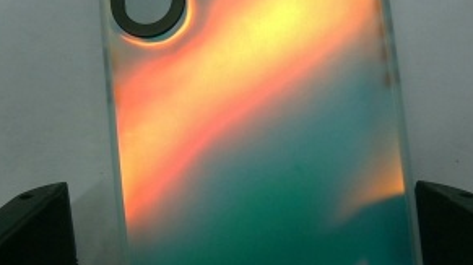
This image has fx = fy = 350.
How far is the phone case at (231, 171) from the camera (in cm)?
9.9
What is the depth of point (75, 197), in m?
0.102
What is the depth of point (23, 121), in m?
0.104
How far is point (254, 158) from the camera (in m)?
0.100
